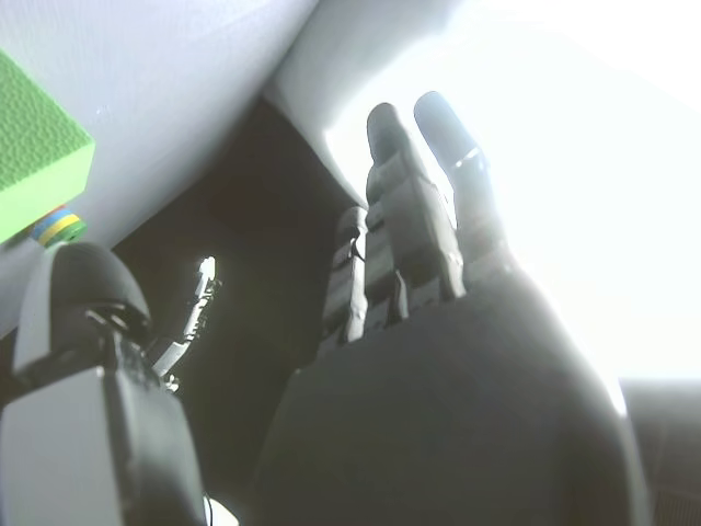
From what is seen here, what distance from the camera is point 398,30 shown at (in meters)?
0.46

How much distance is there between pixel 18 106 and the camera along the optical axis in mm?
166

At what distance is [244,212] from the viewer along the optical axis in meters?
0.86

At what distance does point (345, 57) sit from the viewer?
499 mm

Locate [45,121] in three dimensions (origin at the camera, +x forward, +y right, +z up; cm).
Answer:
(17.3, -16.2, 7.8)

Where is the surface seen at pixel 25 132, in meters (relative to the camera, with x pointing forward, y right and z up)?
(0.165, -0.165, 0.070)

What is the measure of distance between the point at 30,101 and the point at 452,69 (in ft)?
1.50

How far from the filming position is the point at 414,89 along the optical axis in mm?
511

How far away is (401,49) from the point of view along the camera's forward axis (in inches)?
18.55

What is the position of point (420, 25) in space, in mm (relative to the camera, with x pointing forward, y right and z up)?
(448, 56, 317)

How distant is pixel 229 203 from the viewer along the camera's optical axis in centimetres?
85.9

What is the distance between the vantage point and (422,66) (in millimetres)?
484

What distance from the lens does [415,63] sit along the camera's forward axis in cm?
48.3

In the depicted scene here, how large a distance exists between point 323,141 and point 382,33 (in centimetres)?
20.4
